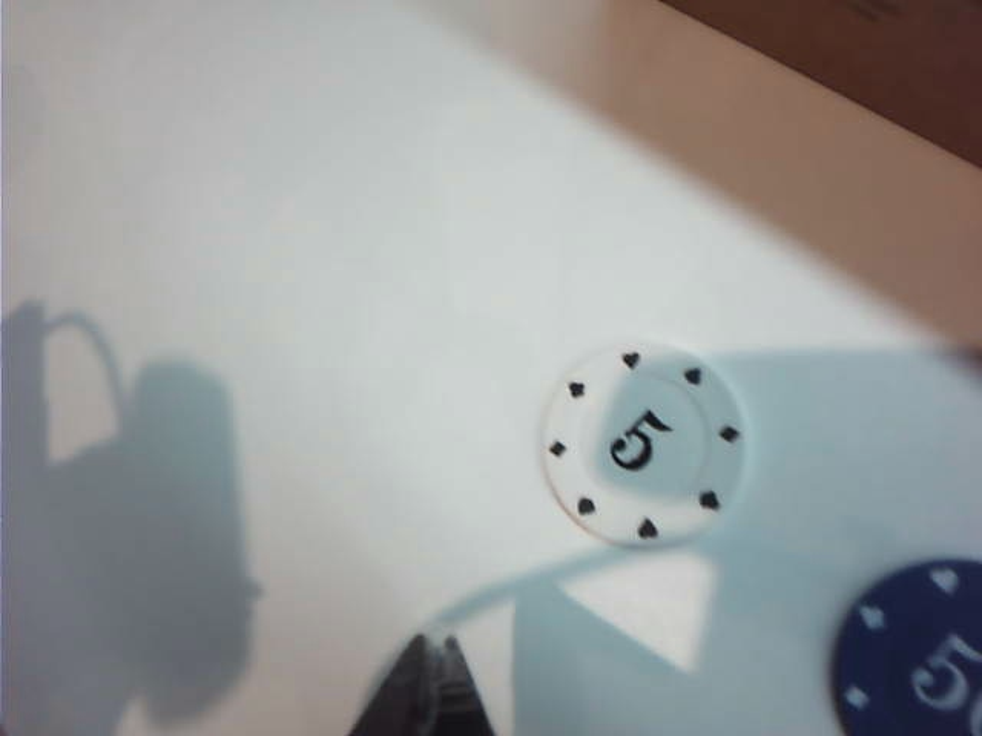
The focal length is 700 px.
What 3D move, in the hand's own frame, puts the fingertips on the blue chip @ 909,650?
Right: 7 centimetres, down: 1 centimetre and forward: 1 centimetre
How much approach distance remains between the fingertips and the white chip @ 642,443?
Approximately 4 centimetres
Do I correct left or right to get aligned with the white chip @ 642,443?
Right
